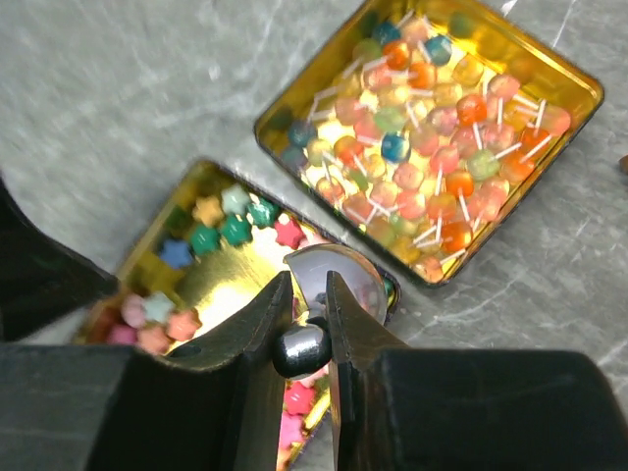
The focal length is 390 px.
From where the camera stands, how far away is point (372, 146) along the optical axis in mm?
297

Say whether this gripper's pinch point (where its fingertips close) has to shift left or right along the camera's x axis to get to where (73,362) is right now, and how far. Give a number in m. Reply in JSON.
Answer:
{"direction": "left", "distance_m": 0.016}

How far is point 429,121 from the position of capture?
294 mm

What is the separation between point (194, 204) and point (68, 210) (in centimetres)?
13.0

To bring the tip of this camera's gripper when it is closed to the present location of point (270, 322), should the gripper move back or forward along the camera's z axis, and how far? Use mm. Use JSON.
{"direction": "back", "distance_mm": 55}

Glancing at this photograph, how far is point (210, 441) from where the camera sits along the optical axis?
0.053 metres

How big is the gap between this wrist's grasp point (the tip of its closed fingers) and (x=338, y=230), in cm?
15.7

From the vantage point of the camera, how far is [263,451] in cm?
7.8

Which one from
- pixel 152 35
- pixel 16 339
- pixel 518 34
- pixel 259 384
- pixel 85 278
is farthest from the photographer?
pixel 152 35

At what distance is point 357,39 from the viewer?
0.302 meters

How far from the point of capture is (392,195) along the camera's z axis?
28.8 cm

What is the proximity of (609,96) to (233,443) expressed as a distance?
1.168ft

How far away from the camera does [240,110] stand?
33.0cm

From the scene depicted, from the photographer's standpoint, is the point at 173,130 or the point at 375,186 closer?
the point at 375,186

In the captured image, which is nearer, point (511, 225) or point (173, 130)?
point (511, 225)

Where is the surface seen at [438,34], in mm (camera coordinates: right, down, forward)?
(93, -159, 306)

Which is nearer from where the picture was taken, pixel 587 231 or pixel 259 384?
pixel 259 384

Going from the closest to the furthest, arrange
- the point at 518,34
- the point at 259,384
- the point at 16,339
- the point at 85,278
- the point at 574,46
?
the point at 259,384, the point at 16,339, the point at 85,278, the point at 518,34, the point at 574,46

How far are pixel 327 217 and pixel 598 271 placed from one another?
201mm

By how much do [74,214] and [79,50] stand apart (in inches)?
6.25

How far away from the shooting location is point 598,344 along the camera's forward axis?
26.7 centimetres

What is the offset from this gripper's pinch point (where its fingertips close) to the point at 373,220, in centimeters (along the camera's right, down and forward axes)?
(4.4, -2.8, 13.7)

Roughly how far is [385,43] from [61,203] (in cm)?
31.0

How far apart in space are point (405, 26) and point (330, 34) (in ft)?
0.210

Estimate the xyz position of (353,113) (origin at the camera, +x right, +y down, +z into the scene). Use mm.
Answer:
(26, -94, 303)

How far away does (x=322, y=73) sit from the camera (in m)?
0.289

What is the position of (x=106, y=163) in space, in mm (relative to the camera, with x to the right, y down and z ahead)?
(-190, -62, 339)
